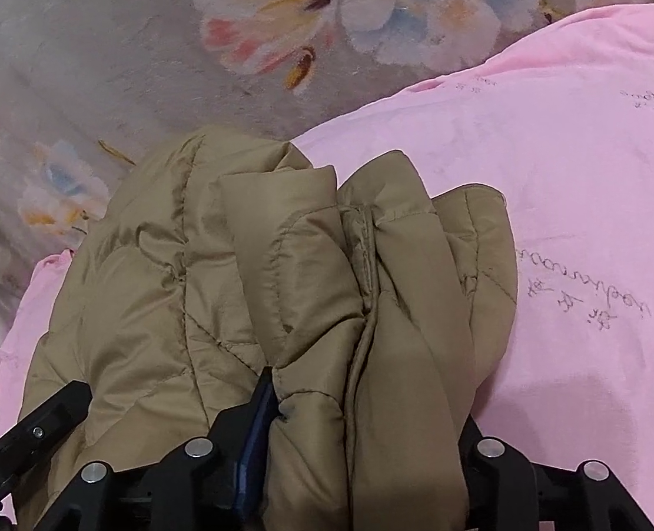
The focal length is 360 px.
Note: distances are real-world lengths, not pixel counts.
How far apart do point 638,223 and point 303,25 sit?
0.352 meters

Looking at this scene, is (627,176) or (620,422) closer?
(620,422)

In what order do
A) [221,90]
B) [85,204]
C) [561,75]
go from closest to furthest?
[561,75] → [221,90] → [85,204]

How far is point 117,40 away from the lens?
312 millimetres

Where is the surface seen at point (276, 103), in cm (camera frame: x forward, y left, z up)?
(40.4, 6.1, 19.3)

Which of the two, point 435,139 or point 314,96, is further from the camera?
point 314,96

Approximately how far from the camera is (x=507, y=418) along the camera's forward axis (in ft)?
0.399

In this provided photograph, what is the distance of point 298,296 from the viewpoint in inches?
4.05

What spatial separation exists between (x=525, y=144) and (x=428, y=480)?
23.5 centimetres

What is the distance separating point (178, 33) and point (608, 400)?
46.3 centimetres

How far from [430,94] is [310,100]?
14.1 cm

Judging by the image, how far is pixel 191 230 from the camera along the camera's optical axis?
5.71 inches

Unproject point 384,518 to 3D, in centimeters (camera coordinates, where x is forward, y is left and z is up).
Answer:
(6.5, -1.2, -5.5)

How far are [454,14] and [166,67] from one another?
12.70 inches

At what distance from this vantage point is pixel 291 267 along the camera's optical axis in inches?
4.16

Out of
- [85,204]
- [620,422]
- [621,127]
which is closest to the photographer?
[620,422]

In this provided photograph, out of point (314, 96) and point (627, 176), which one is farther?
point (314, 96)

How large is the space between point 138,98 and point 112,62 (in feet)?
0.202

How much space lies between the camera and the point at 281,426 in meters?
0.090

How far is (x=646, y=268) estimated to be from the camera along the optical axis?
12.2 cm

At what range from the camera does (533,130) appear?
0.226 m

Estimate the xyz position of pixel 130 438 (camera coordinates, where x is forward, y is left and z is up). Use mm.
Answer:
(106, 71, -60)

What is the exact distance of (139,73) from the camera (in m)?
0.351
